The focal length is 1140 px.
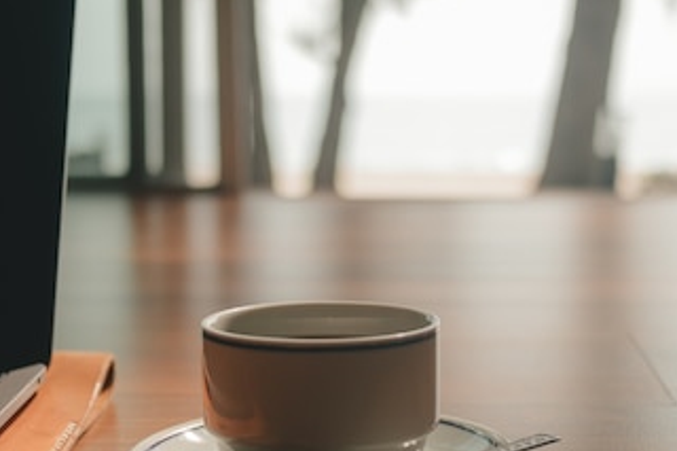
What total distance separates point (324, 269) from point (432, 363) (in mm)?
740

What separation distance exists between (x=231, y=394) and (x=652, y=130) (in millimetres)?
19549

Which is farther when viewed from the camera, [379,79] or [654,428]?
[379,79]

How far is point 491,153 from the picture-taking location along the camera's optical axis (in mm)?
17138

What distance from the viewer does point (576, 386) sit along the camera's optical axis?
69cm

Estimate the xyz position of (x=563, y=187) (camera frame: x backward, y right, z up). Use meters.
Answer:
(-5.97, 1.18, 0.20)

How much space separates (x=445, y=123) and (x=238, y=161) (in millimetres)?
16010

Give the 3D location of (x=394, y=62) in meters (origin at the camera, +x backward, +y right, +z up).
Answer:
(-15.14, 0.75, 2.17)

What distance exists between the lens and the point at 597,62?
559 cm

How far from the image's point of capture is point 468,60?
17.4 m

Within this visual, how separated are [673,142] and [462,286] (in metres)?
18.5

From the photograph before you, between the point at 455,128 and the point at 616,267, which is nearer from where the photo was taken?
the point at 616,267

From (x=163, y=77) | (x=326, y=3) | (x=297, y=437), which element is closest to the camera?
(x=297, y=437)

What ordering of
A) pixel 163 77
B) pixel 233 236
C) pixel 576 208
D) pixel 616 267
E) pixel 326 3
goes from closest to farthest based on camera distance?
pixel 616 267 < pixel 233 236 < pixel 576 208 < pixel 163 77 < pixel 326 3

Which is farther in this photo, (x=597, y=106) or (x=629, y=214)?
(x=597, y=106)

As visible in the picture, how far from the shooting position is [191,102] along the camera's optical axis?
3238mm

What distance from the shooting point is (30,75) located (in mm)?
615

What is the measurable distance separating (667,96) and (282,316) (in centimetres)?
2095

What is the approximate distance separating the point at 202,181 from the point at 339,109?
3.69m

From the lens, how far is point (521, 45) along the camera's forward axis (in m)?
17.4

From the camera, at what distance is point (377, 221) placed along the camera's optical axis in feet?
5.39

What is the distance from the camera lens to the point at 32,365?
0.62m

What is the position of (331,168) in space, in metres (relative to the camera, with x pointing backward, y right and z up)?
(-7.14, -0.05, 0.36)
